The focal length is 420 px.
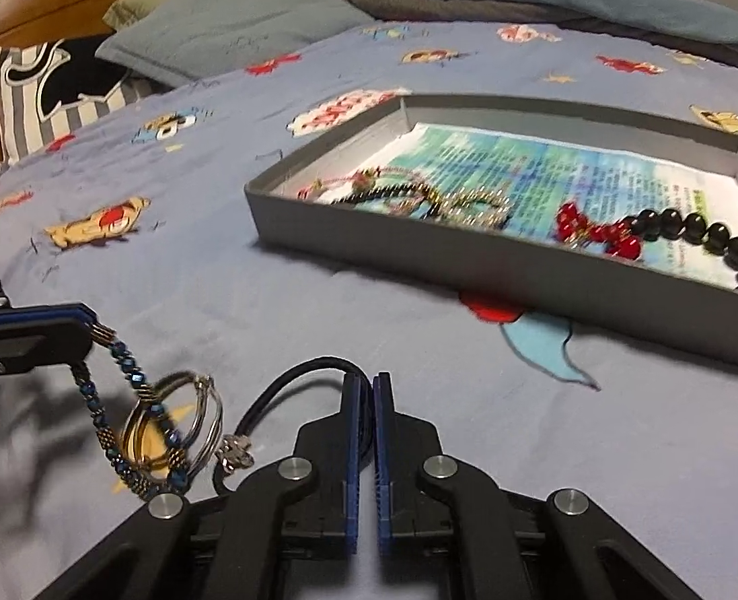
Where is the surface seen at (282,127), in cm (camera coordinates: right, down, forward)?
(-9.2, -18.2, 40.7)

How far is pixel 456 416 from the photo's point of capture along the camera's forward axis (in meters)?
0.13

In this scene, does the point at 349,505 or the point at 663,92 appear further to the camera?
the point at 663,92

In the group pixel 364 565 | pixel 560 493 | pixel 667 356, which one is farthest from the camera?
pixel 667 356

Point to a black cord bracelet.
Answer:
[278,382]

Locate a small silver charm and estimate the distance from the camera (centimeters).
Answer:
(235, 452), 13.0 centimeters

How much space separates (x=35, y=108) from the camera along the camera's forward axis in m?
0.66

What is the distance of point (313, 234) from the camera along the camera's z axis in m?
0.21

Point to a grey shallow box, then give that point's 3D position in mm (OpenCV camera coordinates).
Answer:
[543, 277], at (66, -8, 148)

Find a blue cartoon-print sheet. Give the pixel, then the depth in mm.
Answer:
(165,277), 232 mm

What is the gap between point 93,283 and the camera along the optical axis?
0.775 feet

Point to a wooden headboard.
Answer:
(30, 15)

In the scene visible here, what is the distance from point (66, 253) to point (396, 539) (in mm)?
338

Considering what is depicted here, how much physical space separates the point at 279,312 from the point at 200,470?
83 millimetres

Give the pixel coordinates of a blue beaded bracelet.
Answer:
(136, 379)

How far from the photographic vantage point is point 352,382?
0.12 metres

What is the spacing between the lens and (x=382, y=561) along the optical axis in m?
0.10

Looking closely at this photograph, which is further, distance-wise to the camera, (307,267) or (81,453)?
(307,267)

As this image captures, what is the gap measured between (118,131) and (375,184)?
56.4cm

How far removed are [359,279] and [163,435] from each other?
0.11m

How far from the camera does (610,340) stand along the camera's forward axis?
13.8cm

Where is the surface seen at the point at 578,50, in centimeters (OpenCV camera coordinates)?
(39.6, -46.2, 59.7)

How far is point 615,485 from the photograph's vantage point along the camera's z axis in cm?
9.7
